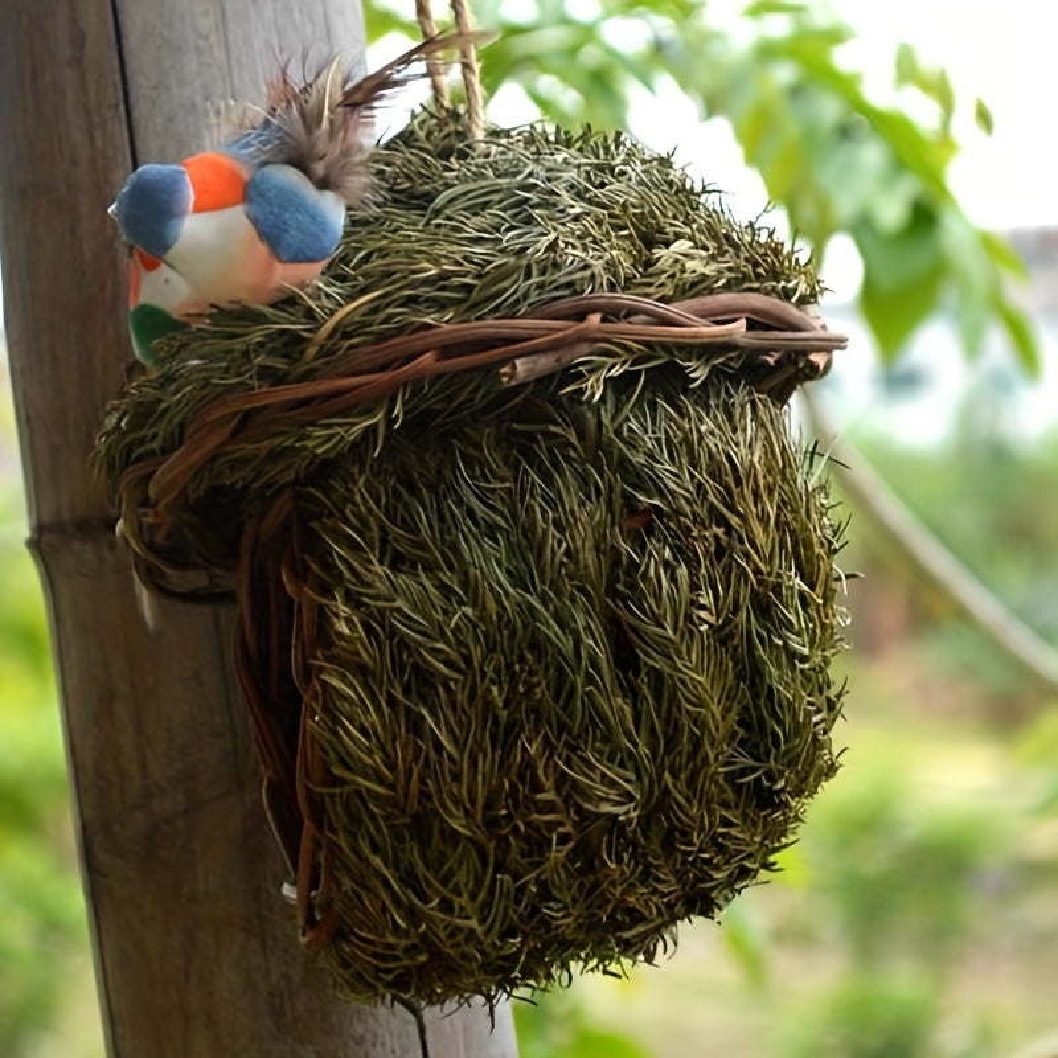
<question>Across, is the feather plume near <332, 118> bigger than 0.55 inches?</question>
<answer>yes</answer>
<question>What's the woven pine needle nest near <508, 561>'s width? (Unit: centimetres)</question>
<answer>~15 centimetres</answer>
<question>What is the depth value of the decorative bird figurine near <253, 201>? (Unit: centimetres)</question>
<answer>~41 centimetres</answer>
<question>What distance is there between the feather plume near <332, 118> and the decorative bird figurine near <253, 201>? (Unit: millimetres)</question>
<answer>~26 millimetres</answer>
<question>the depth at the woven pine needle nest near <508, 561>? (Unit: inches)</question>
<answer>~17 inches</answer>
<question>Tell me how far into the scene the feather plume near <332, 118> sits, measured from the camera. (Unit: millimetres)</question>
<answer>~424 millimetres</answer>
